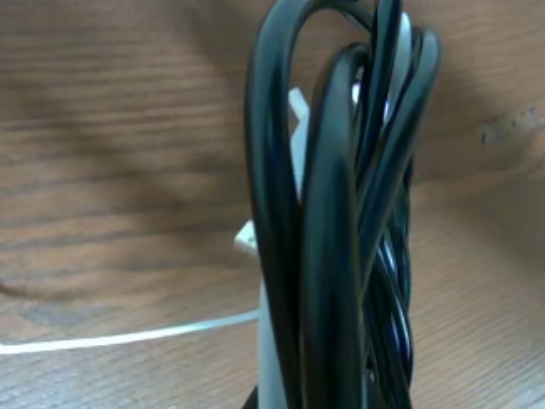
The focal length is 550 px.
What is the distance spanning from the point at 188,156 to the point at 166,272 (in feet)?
0.195

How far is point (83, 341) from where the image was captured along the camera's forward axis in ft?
0.822

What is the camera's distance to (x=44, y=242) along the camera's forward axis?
248 mm

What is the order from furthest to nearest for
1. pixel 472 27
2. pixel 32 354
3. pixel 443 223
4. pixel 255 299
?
pixel 472 27, pixel 443 223, pixel 255 299, pixel 32 354

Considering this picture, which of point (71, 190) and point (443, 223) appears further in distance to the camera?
point (443, 223)

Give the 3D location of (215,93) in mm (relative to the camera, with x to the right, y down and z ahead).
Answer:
(-30, -59, 294)

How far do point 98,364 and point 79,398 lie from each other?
0.62 inches

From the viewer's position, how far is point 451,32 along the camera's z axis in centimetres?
38.6

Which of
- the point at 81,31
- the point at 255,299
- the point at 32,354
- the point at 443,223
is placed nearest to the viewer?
the point at 32,354

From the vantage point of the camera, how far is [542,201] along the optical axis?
414mm

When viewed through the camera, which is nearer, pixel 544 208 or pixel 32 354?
pixel 32 354

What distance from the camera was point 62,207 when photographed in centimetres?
25.3

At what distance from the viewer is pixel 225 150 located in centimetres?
29.3

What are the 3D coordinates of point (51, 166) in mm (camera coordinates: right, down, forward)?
(-98, -17, 253)

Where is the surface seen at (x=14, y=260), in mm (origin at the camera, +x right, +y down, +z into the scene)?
(-110, 24, 242)

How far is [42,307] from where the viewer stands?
0.802 ft

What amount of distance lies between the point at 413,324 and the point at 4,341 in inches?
8.95

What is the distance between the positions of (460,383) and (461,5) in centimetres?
27.1

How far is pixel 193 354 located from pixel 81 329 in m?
0.055

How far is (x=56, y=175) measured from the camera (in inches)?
9.98

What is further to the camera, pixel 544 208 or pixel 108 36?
pixel 544 208

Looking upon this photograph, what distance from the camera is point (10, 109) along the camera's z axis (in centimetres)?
24.8

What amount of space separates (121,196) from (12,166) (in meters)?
0.048
